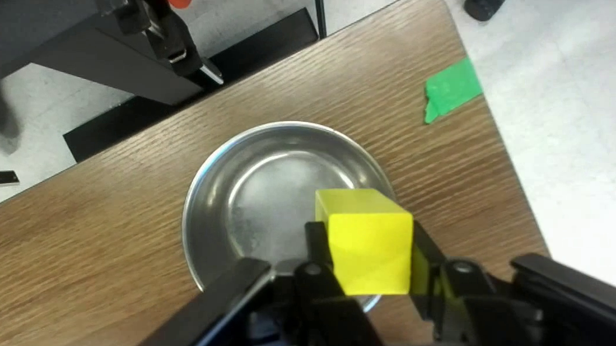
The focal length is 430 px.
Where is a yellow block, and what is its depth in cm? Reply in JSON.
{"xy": [368, 223], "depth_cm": 15.3}
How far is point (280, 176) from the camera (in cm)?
27.3
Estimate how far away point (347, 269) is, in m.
0.154
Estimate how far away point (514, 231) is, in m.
0.273
